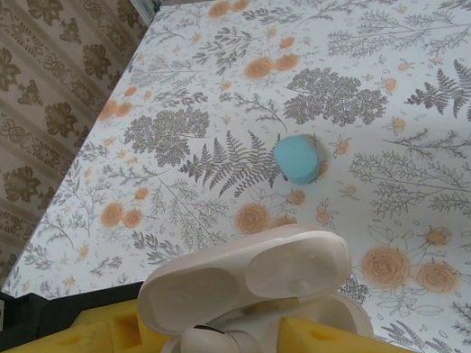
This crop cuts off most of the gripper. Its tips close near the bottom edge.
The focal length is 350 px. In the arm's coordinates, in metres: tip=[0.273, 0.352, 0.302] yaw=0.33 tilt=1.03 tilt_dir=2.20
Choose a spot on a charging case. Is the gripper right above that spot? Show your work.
Charging case: pixel (248, 303)
Where the gripper would land: (201, 338)
Error right in the picture ≈ 0.013 m
Error up in the picture ≈ 0.008 m
Picture right, in the arm's axes = (cos(yaw), sin(yaw)) = (cos(0.33), sin(0.33)) = (0.946, 0.324)
Picture up, in the arm's axes = (-sin(yaw), cos(yaw)) = (-0.324, 0.946)
Move = error right × picture right + error up × picture up = 0.013 × (0.946, 0.324) + 0.008 × (-0.324, 0.946) = (0.010, 0.012) m
Target = tip + move = (0.273, 0.352) + (0.010, 0.012) = (0.283, 0.364) m
Distance to move = √(0.010² + 0.012²) = 0.016 m
Lined up (within 0.02 m)? 0.016 < 0.02, so yes
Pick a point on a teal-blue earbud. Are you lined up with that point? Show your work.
Teal-blue earbud: pixel (297, 159)
Where the gripper would land: (201, 338)
Error right in the picture ≈ 0.009 m
Error up in the picture ≈ 0.222 m
Picture right, in the arm's axes = (cos(yaw), sin(yaw)) = (cos(0.33), sin(0.33)) = (0.946, 0.324)
Picture up, in the arm's axes = (-sin(yaw), cos(yaw)) = (-0.324, 0.946)
Move = error right × picture right + error up × picture up = 0.009 × (0.946, 0.324) + 0.222 × (-0.324, 0.946) = (-0.063, 0.213) m
Target = tip + move = (0.273, 0.352) + (-0.063, 0.213) = (0.210, 0.565) m
Distance to move = √((-0.063)² + 0.213²) = 0.222 m
Lined up (within 0.02 m)? 0.222 ≥ 0.02, so no
